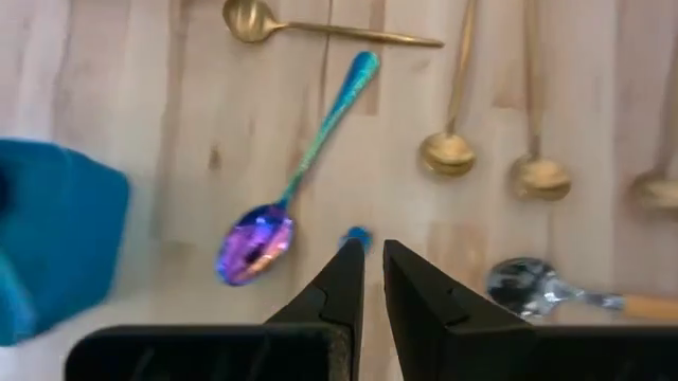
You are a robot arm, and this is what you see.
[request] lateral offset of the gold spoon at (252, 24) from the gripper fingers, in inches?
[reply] Left by 3.3 in.
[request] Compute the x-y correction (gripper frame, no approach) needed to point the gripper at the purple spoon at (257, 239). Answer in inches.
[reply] Left by 2.7 in, down by 2.2 in.
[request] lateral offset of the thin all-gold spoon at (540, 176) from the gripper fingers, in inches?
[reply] Right by 5.1 in.
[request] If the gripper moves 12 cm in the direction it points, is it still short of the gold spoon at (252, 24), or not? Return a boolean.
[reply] True
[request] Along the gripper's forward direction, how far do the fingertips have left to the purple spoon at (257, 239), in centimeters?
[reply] ~11.6 cm.
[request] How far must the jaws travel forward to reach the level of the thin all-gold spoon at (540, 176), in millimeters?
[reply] ~135 mm.
